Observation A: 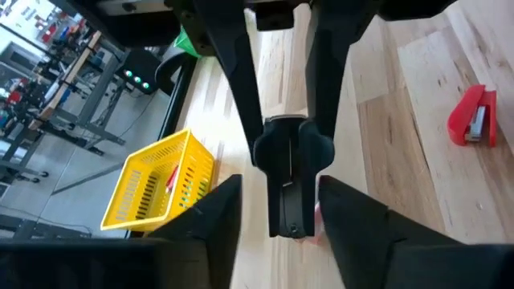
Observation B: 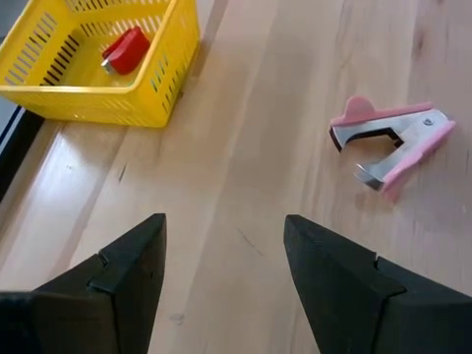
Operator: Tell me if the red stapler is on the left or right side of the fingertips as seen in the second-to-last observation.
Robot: right
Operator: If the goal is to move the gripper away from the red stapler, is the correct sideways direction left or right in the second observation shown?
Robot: right
